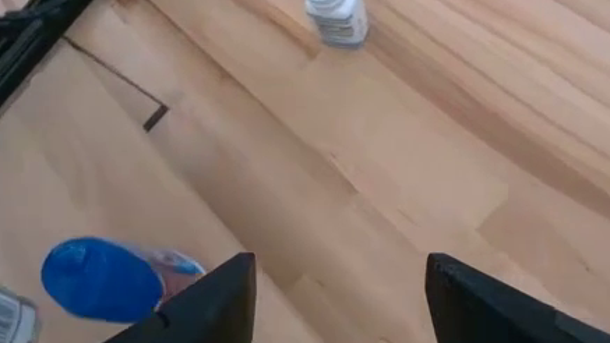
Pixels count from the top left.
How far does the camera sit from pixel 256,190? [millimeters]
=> 479mm
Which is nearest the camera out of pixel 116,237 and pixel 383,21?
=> Pixel 116,237
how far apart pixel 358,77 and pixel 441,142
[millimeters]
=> 113mm
